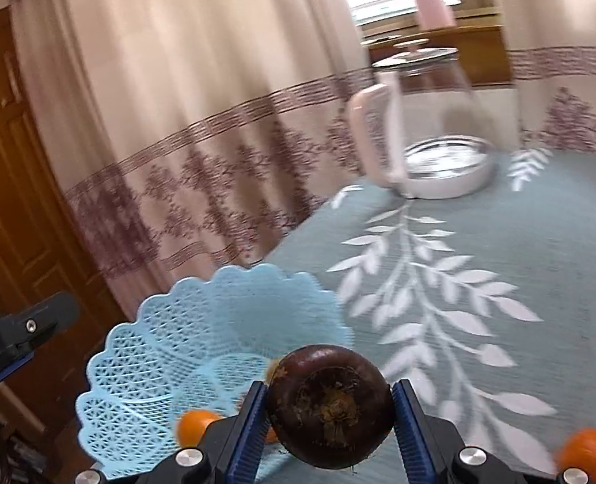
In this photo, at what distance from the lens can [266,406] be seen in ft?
0.346

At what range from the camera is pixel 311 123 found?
702 millimetres

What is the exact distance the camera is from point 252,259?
95.7 cm

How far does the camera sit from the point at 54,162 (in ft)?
4.088

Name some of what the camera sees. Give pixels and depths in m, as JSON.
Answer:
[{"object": "dark round fruit", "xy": [330, 406], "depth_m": 0.099}, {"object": "blue basket", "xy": [173, 374], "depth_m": 0.291}]

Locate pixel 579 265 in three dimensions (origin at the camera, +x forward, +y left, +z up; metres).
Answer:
(0.244, -0.249, -0.010)

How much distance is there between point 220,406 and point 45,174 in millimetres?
1715

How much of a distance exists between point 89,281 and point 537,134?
6.089 ft

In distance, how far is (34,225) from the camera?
1.378 m

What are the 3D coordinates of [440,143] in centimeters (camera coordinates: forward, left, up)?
(46.2, -19.6, 14.6)

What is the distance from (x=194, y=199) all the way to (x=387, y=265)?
849 mm

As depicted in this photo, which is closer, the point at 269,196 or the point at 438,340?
the point at 438,340

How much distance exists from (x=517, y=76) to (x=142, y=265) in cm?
145.6

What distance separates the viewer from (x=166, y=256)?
1.274 m

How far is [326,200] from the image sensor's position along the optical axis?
0.785m

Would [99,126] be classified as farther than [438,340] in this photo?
Yes

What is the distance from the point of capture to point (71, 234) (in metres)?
1.511

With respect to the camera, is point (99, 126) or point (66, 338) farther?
point (66, 338)
